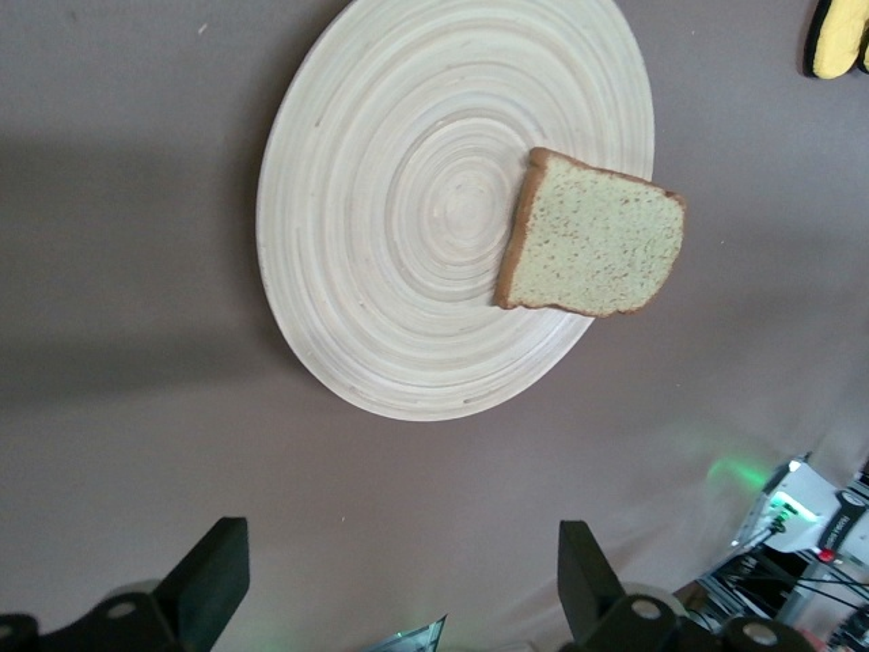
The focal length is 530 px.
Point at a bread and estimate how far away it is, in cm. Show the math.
Position in the image: (595, 238)
Opposite edges: (576, 311), (612, 172)
Size in pixels = √((612 − 576)² + (311 − 172)²) = 144 px
Physical size ≈ 10.6 cm
Depth = focal length × physical size / size in pixels = 530 × 10.6 / 144 = 39.0 cm
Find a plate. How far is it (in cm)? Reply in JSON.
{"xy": [417, 105], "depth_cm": 30.5}
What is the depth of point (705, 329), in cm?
65.1
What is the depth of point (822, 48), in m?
0.503
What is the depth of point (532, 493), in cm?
59.5
